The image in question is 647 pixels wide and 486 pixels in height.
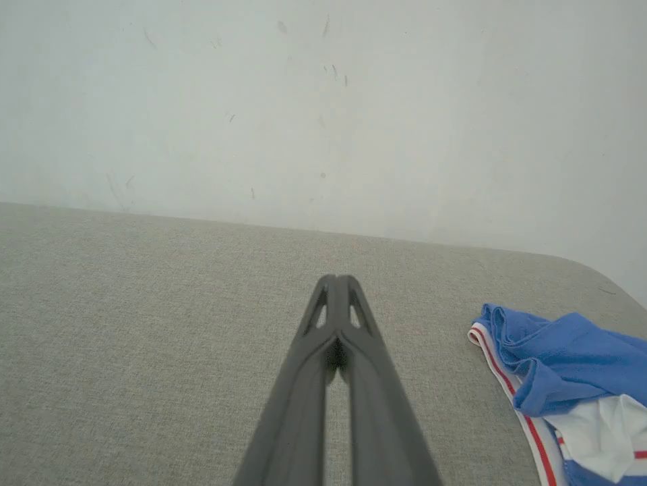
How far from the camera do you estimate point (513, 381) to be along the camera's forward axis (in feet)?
0.805

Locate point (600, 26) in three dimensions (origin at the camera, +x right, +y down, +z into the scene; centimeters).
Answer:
(39.4, -30.8, 43.3)

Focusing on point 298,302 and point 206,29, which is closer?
point 298,302

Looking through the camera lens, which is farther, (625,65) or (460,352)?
(625,65)

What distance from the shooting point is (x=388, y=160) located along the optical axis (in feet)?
1.830

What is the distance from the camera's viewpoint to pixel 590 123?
0.498 m

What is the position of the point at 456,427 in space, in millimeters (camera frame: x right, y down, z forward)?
(88, 122, 213)

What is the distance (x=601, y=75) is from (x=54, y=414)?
2.402 feet

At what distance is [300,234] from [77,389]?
27.1 centimetres

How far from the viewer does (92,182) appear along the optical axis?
0.631 m

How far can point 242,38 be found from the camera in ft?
1.598

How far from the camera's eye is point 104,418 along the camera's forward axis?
0.207m

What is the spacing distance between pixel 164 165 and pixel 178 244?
0.895ft

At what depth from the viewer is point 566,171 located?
0.539 metres

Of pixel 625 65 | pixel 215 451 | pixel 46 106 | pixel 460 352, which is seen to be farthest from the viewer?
pixel 46 106

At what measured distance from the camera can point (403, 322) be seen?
0.293 metres

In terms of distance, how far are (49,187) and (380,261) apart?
0.660m

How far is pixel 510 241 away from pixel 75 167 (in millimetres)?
823

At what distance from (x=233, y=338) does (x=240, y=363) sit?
2.6cm

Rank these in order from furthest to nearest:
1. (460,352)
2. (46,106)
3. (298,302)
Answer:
(46,106) → (298,302) → (460,352)

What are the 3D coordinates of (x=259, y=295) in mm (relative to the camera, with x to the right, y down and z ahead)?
(-60, 49, 313)

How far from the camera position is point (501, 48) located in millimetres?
462

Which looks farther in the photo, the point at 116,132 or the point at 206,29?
the point at 116,132
